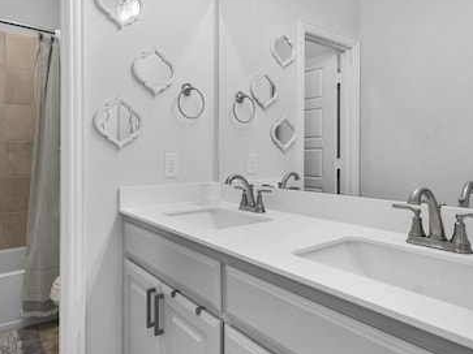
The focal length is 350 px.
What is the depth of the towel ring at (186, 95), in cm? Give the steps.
Opposite edges: (191, 83), (191, 119)
Physical size ≈ 18.0 cm
Apparent size = 119 − 83 = 36 px
Distance from the camera = focal length × physical size ÷ apparent size = 350 × 18.0 ÷ 36 = 175.0 cm
